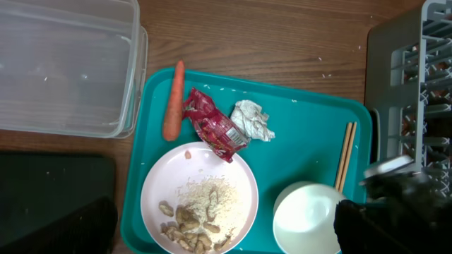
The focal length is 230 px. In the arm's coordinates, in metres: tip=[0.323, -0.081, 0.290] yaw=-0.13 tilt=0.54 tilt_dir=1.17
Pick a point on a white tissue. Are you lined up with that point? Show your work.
White tissue: pixel (248, 119)
Spot straight below the gripper: (197, 158)
Gap right in the image ~ 0.077 m
Gap up in the image ~ 0.065 m
Image right, in the arm's axes = (cos(yaw), sin(yaw)) = (cos(-0.13), sin(-0.13)) = (0.992, -0.130)
Image up, in the arm's axes = (-sin(yaw), cos(yaw)) = (0.130, 0.992)
Move = gap right * image right + gap up * image up = 0.077 * (0.992, -0.130) + 0.065 * (0.130, 0.992) = (0.085, 0.054) m
New position = tip + move = (0.323, -0.081) + (0.085, 0.054) = (0.408, -0.027) m
Distance to move = sqrt(0.085**2 + 0.054**2) = 0.101 m
Lined up (within 0.02 m)? 0.101 >= 0.02, so no
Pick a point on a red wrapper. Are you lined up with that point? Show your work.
Red wrapper: pixel (217, 130)
Spot straight below the gripper: (197, 158)
Gap right in the image ~ 0.029 m
Gap up in the image ~ 0.046 m
Image right, in the arm's axes = (cos(yaw), sin(yaw)) = (cos(-0.13), sin(-0.13)) = (0.992, -0.130)
Image up, in the arm's axes = (-sin(yaw), cos(yaw)) = (0.130, 0.992)
Move = gap right * image right + gap up * image up = 0.029 * (0.992, -0.130) + 0.046 * (0.130, 0.992) = (0.035, 0.042) m
New position = tip + move = (0.323, -0.081) + (0.035, 0.042) = (0.358, -0.039) m
Distance to move = sqrt(0.035**2 + 0.042**2) = 0.055 m
Lined up (within 0.02 m)? 0.055 >= 0.02, so no
